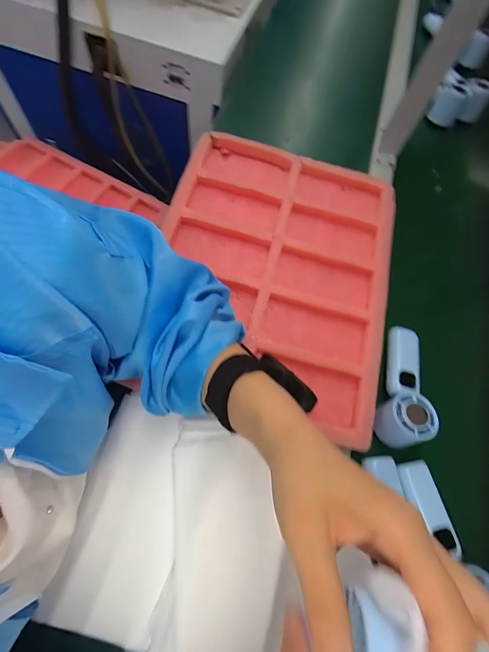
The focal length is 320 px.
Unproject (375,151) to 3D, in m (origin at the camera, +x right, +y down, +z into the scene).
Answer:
(0.231, -0.306, 0.558)

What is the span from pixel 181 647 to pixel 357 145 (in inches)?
74.75

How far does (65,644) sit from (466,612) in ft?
1.204

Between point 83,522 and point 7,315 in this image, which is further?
point 83,522

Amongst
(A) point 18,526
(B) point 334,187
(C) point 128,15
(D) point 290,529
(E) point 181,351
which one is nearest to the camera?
(D) point 290,529

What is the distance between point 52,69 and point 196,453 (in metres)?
0.866

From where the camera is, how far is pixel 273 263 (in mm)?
443

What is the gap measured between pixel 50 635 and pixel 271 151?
65.1 centimetres

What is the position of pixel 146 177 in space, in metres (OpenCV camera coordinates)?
(-0.265, -0.401, 0.858)

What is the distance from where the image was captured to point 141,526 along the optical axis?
354 millimetres

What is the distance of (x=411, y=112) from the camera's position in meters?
0.506

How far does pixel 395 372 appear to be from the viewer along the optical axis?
16.04 inches

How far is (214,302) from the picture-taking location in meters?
0.321

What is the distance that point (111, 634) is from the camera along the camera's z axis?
312 millimetres

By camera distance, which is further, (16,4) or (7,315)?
(16,4)

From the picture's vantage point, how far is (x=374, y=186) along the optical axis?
0.508 m

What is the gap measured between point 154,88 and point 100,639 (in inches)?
34.84

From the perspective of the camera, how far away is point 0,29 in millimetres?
632

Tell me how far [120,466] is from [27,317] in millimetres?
247

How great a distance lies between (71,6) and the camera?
595 millimetres

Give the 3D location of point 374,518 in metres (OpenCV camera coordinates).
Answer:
(0.064, 0.096, 0.158)

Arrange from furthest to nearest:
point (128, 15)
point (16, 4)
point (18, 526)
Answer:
point (128, 15) > point (16, 4) > point (18, 526)

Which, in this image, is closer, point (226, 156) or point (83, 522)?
point (83, 522)
